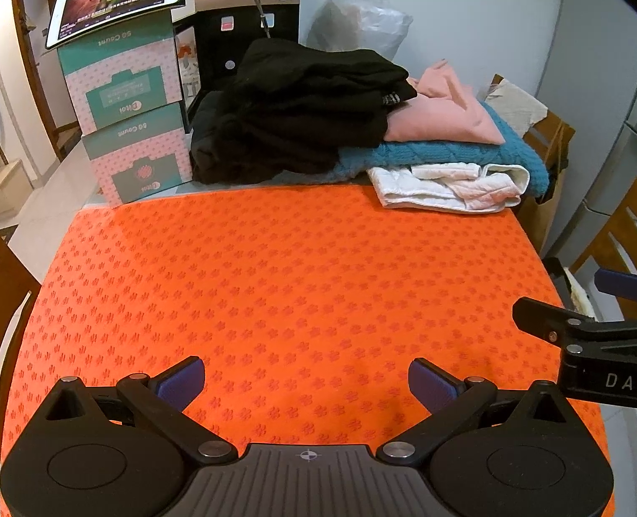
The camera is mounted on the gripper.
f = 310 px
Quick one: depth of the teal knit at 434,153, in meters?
~0.435 m.
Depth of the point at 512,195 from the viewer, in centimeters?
~44.2 cm.
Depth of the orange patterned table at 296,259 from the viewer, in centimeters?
~39.2 cm.
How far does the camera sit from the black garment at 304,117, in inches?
~15.1 in.
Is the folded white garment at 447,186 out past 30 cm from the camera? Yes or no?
Yes.
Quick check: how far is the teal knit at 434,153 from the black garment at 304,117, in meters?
~0.200 m.
